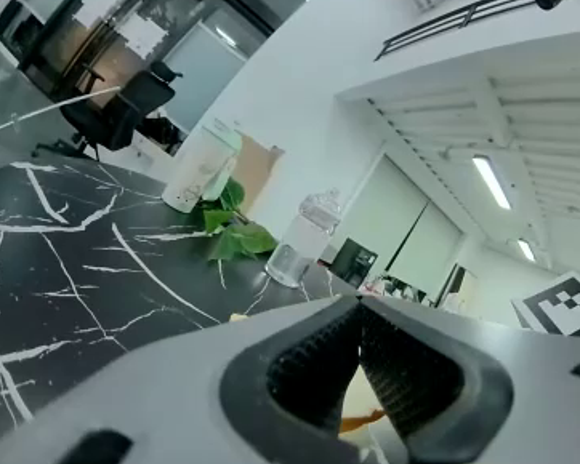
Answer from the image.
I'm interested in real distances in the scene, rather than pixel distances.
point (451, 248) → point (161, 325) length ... 608 cm
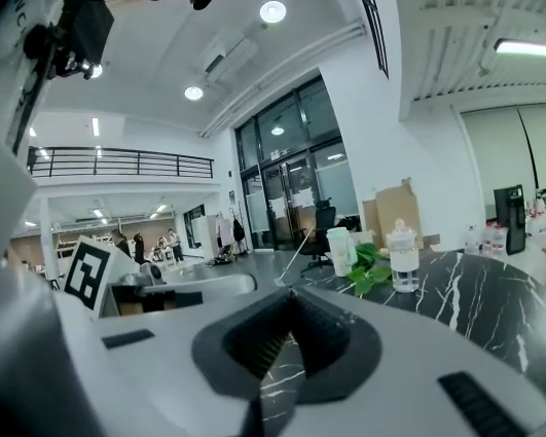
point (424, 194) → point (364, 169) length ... 123 cm
